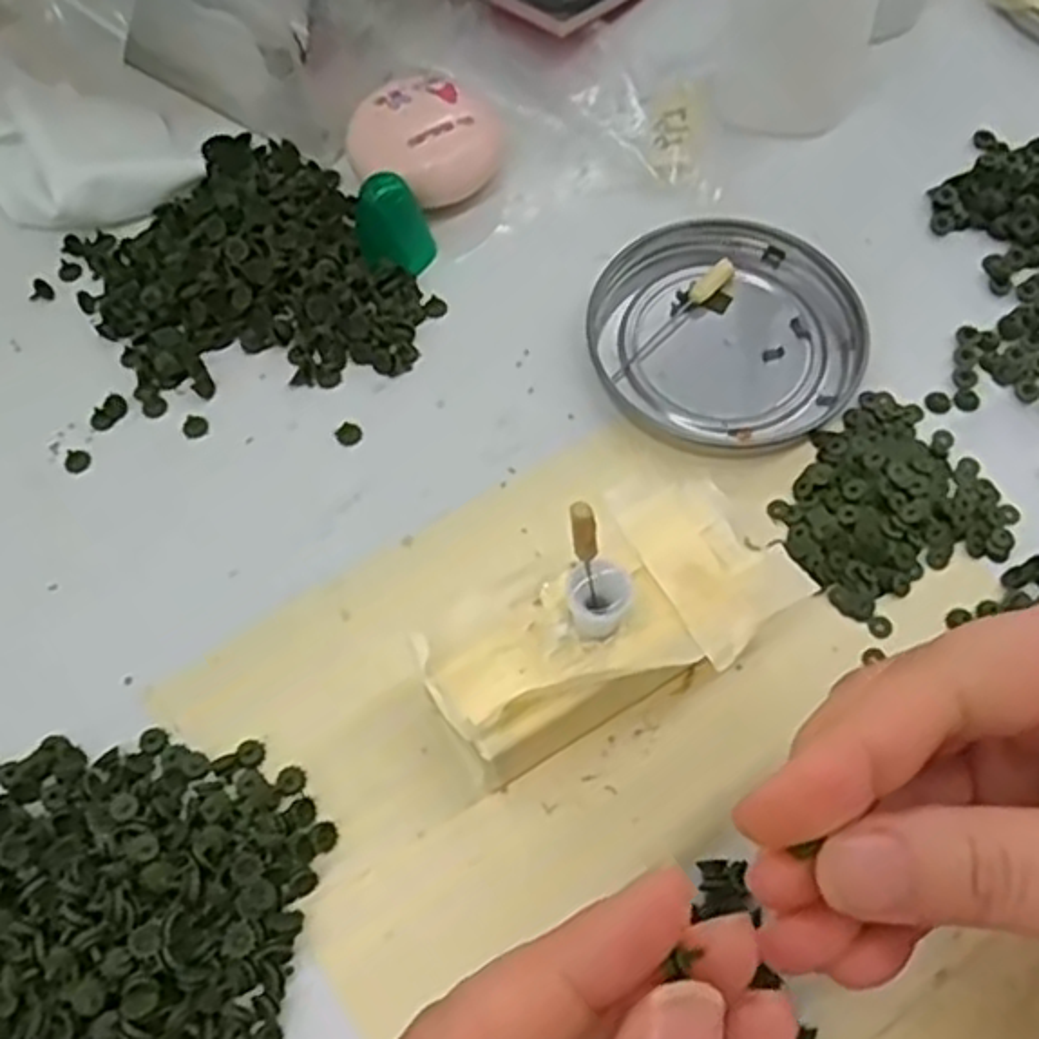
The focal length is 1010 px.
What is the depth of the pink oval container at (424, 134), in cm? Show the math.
Edge pixels: (345, 142), (503, 142)
Real size ≈ 5.0 cm
Size in pixels = 503 − 345 = 158 px
Distance = focal length × real size / size in pixels = 1010 × 5.0 / 158 = 32.0 cm
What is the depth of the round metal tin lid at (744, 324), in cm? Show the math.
Edge pixels: (586, 336), (870, 336)
Real size ≈ 8.4 cm
Size in pixels = 870 − 586 = 284 px
Distance = focal length × real size / size in pixels = 1010 × 8.4 / 284 = 29.9 cm
